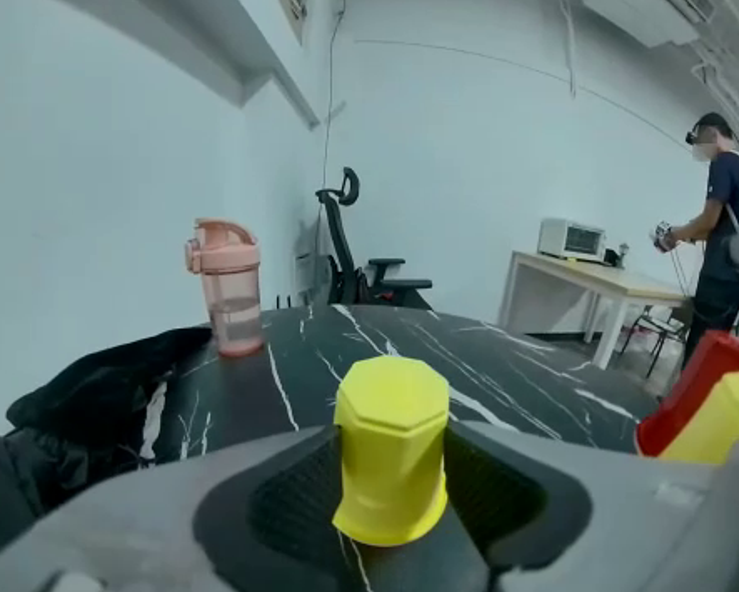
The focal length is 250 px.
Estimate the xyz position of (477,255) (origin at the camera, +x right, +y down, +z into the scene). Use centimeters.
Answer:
(75.0, -28.0, 164.0)

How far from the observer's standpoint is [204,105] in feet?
1.894

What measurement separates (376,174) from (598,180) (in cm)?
173.2

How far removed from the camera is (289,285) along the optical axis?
3.990 feet

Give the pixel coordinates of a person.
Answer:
(711, 249)

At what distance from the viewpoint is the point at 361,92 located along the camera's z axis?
1331 millimetres

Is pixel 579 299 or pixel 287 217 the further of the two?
pixel 579 299

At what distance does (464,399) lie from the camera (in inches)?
10.13

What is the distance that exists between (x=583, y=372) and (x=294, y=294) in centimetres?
122.7

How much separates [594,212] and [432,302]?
1511mm

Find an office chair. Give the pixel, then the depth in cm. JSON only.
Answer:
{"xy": [339, 239], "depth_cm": 109.5}

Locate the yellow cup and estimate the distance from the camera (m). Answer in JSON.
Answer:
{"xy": [391, 447], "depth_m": 0.097}

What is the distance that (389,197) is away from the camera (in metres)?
1.530

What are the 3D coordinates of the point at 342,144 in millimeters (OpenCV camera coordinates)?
(-175, -949, 1434)

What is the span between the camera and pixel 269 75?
2.409 ft

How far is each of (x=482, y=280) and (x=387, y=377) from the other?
5.847ft

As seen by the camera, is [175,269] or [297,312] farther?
[175,269]

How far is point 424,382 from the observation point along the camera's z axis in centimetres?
11.2

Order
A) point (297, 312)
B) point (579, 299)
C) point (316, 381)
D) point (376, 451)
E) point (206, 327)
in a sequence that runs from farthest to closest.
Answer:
1. point (579, 299)
2. point (297, 312)
3. point (206, 327)
4. point (316, 381)
5. point (376, 451)

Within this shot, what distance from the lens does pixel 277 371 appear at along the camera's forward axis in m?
0.303
